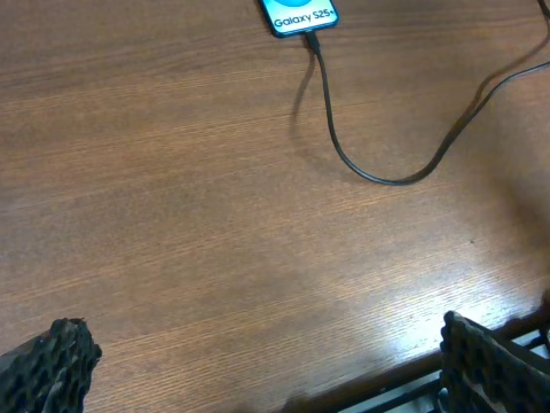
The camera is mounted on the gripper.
Q: Looking at this photo, what's the depth of the spot at pixel 307,24? Round it. Say it as you would aloud.
A: Fifteen inches
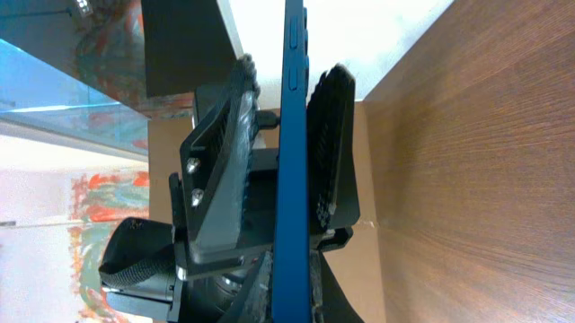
Q: Looking at this photo, what's the depth of the spot at pixel 499,234? Round it. Say it as you would aloud.
A: Sixteen inches
